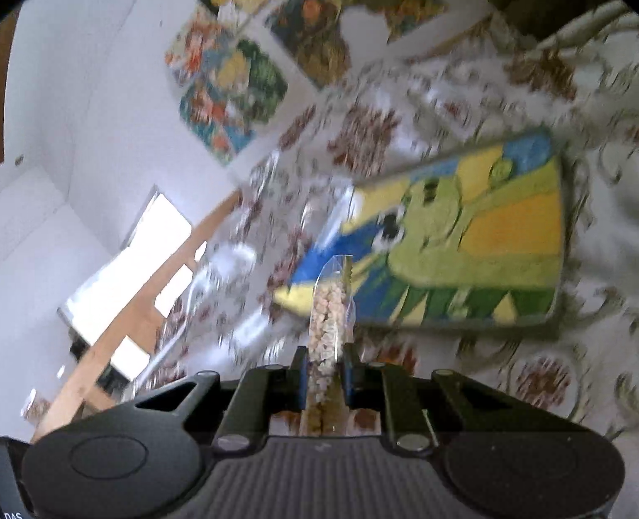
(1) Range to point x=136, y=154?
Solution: around 141.1 cm
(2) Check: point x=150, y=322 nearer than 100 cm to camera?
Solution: yep
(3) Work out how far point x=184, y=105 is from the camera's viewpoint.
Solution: around 113.7 cm
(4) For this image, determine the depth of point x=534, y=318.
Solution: around 16.1 cm
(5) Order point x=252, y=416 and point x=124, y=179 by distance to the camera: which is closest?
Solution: point x=252, y=416
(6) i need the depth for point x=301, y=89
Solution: around 96.7 cm
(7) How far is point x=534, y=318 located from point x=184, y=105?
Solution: around 141.4 cm
